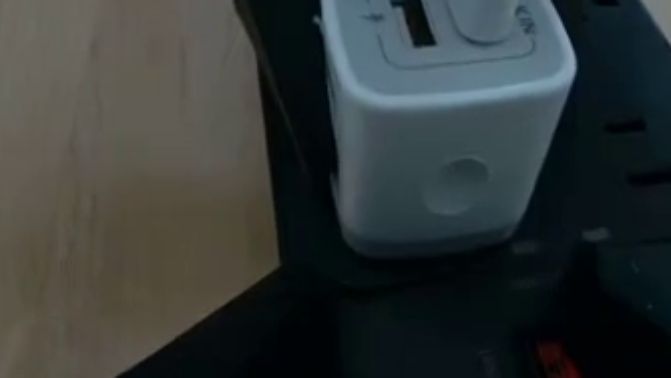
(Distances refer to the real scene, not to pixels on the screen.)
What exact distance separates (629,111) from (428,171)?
0.057 meters

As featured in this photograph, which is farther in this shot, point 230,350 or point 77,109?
point 77,109

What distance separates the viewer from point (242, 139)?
0.159m

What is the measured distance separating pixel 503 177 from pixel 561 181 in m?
0.025

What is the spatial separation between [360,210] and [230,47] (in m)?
0.091

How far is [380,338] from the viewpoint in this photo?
102 millimetres

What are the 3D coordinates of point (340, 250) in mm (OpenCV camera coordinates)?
(1, 10, 110)

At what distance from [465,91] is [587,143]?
0.157 feet

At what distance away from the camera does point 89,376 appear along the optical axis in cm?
12.6

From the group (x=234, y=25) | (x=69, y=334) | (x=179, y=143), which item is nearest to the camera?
(x=69, y=334)

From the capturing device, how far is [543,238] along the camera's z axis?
0.111 m

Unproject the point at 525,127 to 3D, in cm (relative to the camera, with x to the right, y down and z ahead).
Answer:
(2.7, -0.9, 9.1)

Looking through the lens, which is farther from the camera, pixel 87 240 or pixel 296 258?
pixel 87 240

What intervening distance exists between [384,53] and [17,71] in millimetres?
122

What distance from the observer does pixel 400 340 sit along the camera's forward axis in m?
0.102

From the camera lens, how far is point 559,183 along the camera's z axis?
0.118 metres

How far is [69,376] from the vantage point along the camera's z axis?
0.126 m

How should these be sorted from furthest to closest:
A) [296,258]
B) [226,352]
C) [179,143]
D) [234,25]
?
1. [234,25]
2. [179,143]
3. [296,258]
4. [226,352]

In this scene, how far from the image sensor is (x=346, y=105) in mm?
89

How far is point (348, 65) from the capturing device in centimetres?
8.9

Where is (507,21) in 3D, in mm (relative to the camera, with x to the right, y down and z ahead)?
(24, -23, 89)
